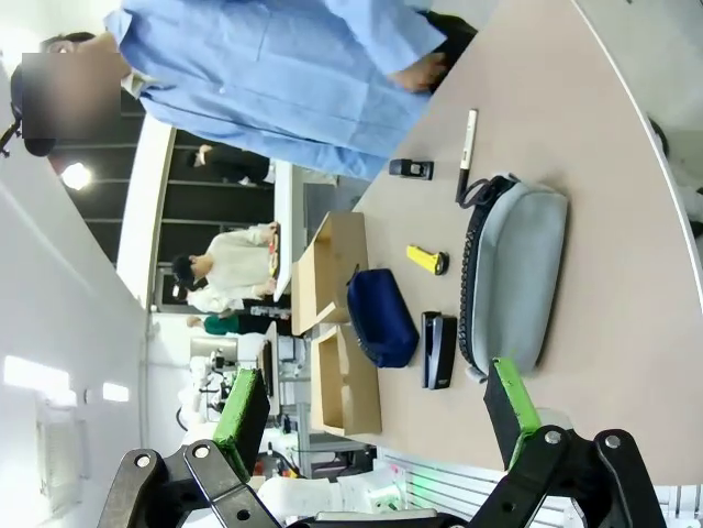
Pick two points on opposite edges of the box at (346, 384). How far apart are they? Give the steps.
Physical size ≈ 24.0 cm
Edges: (346, 325), (346, 436)
Size in the image = 436 − 325 = 111 px
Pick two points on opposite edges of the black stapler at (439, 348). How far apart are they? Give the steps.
Physical size ≈ 11.5 cm
Edges: (439, 312), (439, 388)
Size in the image = 388 − 312 = 76 px
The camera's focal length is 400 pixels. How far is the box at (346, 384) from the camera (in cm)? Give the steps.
Depth = focal length × physical size / size in the image = 400 × 24.0 / 111 = 86.5 cm
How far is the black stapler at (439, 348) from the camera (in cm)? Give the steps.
Depth = focal length × physical size / size in the image = 400 × 11.5 / 76 = 60.5 cm
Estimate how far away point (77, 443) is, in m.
2.675
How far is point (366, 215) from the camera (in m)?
0.963
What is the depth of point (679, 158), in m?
0.842
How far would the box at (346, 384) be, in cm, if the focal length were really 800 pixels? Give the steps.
Depth = focal length × physical size / size in the image = 800 × 24.0 / 111 = 173.0 cm
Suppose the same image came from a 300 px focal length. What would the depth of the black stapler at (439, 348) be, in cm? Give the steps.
Depth = focal length × physical size / size in the image = 300 × 11.5 / 76 = 45.4 cm
